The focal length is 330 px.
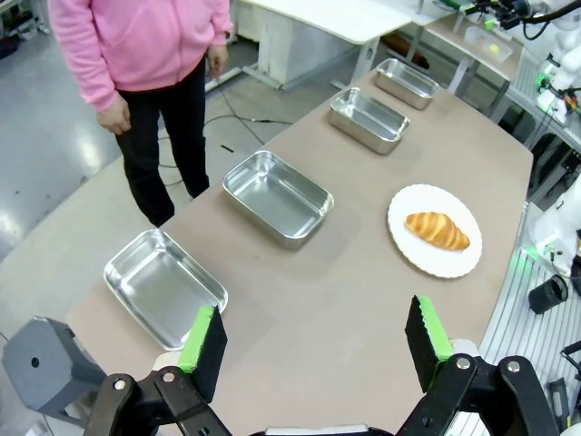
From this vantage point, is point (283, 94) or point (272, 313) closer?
point (272, 313)

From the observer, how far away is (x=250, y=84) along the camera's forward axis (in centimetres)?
224.9

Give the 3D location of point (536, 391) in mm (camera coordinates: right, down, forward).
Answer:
(73, 50, 68)

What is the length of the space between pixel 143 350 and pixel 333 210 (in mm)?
430

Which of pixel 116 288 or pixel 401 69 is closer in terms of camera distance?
pixel 116 288

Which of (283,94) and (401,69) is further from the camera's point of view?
(283,94)

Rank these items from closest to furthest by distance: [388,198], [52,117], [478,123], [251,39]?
[388,198] → [478,123] → [52,117] → [251,39]

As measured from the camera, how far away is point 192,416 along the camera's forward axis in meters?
0.076

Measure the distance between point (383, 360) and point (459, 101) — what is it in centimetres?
88.4

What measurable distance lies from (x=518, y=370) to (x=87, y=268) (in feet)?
5.560

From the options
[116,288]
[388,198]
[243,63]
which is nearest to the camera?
[116,288]

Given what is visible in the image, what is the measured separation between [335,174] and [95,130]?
6.135ft

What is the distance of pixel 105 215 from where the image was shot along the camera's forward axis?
1546 mm

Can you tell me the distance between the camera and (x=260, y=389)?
45.0cm

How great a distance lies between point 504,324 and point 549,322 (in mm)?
215

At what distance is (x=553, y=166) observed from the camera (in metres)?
2.023

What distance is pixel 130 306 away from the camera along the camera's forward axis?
18.50 inches

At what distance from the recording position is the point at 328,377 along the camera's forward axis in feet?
1.552

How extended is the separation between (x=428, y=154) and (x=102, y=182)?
1665 mm

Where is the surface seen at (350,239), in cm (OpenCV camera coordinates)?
(11.4, 3.1, 61.4)

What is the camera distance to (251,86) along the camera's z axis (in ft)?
7.334

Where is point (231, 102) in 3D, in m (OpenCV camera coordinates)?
(-0.399, -0.822, 2.119)

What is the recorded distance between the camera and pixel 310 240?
0.600m
